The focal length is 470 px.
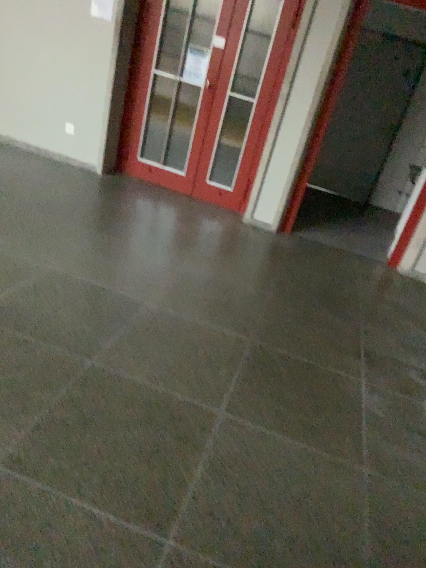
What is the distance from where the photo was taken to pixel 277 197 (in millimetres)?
4457

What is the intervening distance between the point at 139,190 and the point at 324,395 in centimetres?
302

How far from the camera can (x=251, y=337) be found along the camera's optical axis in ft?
9.24

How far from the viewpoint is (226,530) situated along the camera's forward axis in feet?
5.45

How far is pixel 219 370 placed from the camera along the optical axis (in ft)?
8.07

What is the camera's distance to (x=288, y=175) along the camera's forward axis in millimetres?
4367

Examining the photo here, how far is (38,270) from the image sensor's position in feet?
9.63

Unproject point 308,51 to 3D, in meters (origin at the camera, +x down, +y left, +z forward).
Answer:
(-1.90, -0.81, 3.93)

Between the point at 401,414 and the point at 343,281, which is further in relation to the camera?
the point at 343,281

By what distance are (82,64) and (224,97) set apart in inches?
55.2

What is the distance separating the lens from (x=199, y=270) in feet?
11.4

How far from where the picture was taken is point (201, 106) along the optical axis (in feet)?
15.0

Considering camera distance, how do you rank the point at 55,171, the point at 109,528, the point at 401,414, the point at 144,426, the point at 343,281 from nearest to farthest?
1. the point at 109,528
2. the point at 144,426
3. the point at 401,414
4. the point at 343,281
5. the point at 55,171

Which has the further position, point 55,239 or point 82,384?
point 55,239

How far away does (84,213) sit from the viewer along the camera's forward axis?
3898 mm

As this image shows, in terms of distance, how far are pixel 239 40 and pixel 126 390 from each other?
11.5ft

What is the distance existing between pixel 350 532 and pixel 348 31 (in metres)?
3.67

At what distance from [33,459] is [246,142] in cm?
364

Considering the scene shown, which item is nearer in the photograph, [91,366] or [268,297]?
[91,366]

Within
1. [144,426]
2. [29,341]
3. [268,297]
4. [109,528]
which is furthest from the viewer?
[268,297]

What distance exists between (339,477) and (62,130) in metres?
4.22

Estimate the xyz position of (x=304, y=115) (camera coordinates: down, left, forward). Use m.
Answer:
(-1.43, -0.81, 4.13)

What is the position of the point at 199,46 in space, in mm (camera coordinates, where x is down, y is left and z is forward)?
(-2184, 119, 4434)
